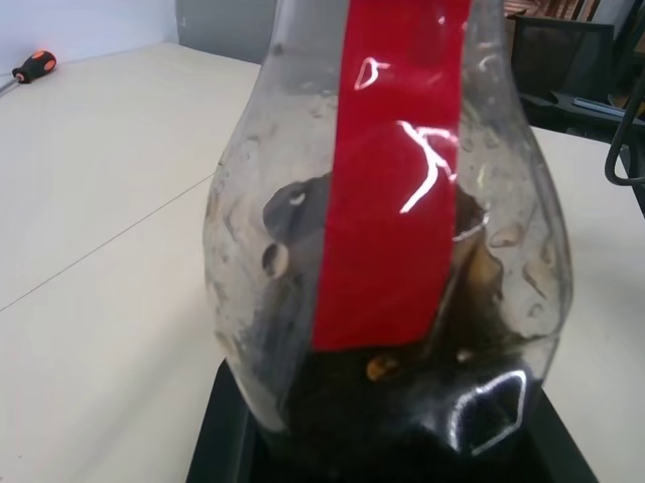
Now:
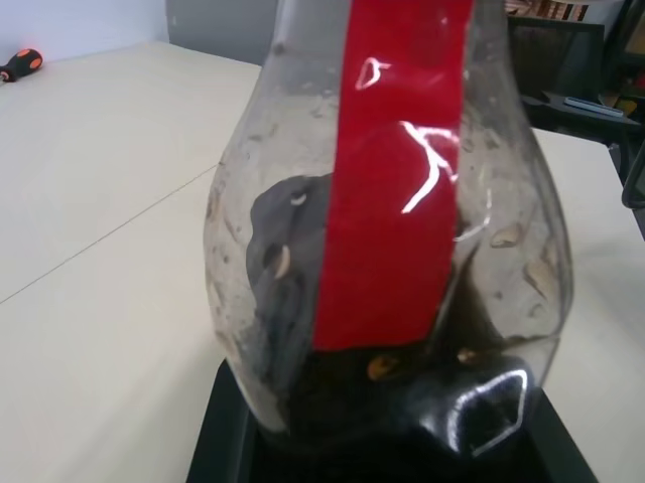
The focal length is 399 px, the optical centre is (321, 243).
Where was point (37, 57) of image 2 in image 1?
[51, 59]
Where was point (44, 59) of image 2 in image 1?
[58, 61]
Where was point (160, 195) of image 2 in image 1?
[170, 195]
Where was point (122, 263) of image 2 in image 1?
[133, 260]
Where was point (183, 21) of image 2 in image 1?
[193, 23]
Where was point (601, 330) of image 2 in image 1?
[603, 331]
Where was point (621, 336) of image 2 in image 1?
[624, 337]
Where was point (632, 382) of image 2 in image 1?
[634, 383]
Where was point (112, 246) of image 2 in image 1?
[123, 244]
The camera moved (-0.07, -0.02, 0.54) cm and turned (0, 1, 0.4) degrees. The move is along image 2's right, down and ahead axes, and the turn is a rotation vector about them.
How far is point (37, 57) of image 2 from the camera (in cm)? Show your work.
Same point in image 1: (51, 59)
Lens distortion: small
With the camera's turn undone = (51, 59) rotated by (0, -1, -0.4) degrees = (39, 59)
Parallax in x = 39 - 37 = 2 px, too small to triangulate
Depth ~ 60.8 cm
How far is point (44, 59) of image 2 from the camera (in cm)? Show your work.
Same point in image 1: (58, 61)
Lens distortion: small
With the camera's turn undone = (58, 61) rotated by (0, -1, -0.4) degrees = (47, 61)
Parallax in x = 47 - 44 = 3 px, too small to triangulate
Depth ~ 65.3 cm
